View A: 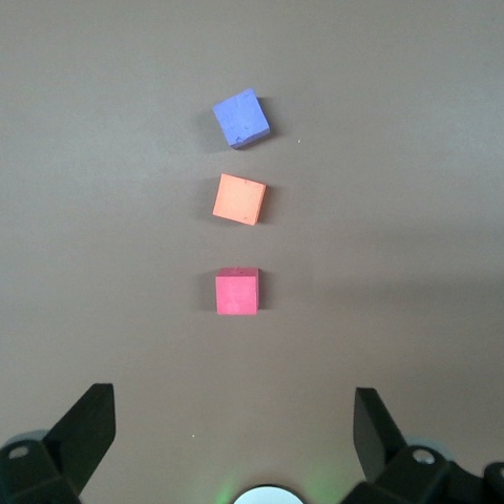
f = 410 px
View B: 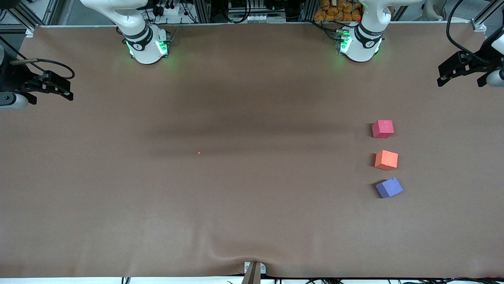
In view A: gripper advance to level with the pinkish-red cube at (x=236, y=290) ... 439 mm
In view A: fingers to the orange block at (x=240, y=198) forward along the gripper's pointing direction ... 432 mm
